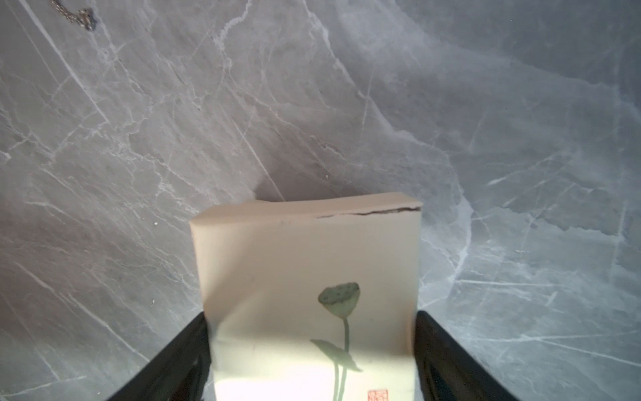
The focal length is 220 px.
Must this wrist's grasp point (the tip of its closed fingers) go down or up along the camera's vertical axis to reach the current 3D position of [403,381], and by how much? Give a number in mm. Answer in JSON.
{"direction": "down", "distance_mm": 19}

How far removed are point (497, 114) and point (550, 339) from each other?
147 millimetres

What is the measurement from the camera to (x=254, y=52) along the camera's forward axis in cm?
13.2

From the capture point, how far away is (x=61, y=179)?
14.4cm

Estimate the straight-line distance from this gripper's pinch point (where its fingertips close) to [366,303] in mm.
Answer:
25

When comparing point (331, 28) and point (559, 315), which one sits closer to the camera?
point (331, 28)

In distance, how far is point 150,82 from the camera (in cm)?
13.6

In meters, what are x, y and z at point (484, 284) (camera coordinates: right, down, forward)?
(0.114, 0.055, 0.149)

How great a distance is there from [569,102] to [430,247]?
113mm

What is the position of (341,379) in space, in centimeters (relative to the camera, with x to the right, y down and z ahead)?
(1.1, 6.8, 8.9)

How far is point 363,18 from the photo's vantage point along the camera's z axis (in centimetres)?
12.9

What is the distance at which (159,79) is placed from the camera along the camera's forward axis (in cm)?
13.5

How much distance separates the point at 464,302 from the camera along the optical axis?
0.151 metres

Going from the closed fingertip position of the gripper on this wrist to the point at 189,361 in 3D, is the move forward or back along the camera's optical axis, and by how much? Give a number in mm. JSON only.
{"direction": "back", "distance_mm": 18}

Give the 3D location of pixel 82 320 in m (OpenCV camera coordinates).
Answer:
(-0.163, 0.082, 0.158)

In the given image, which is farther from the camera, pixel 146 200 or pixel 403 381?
pixel 146 200

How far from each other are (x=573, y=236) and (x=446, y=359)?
0.146 m

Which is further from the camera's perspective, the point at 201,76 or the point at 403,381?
the point at 201,76

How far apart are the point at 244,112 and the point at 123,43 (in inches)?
3.15

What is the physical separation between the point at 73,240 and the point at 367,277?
192 mm

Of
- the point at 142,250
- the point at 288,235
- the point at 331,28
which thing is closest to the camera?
the point at 288,235

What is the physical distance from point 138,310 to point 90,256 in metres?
0.046

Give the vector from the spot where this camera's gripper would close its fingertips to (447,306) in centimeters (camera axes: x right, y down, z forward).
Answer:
(9.0, 1.9, 5.7)

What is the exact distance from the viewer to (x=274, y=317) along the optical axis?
0.086 metres

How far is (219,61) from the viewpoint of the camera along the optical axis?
0.133 meters

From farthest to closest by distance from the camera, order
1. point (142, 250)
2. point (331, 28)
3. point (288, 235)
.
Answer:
point (142, 250), point (331, 28), point (288, 235)

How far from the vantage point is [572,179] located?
139 millimetres
